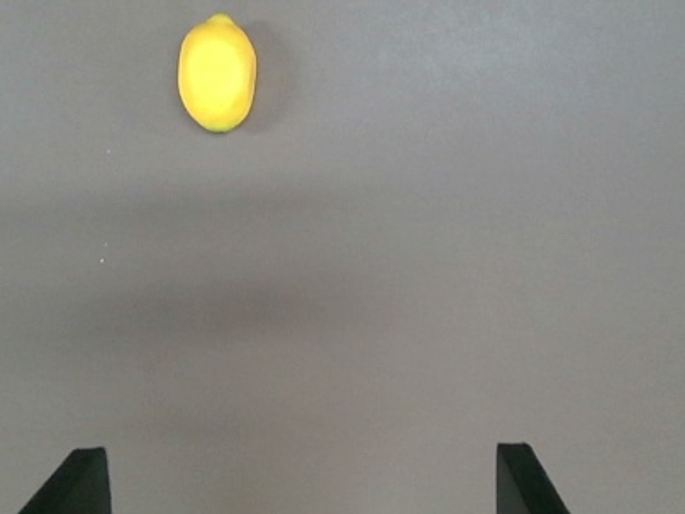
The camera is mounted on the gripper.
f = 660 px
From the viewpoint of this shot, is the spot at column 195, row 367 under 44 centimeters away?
No.
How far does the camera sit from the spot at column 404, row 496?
About 62.4 centimeters from the camera.
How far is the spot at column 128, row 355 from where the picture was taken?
It's roughly 59.9 centimeters from the lens.
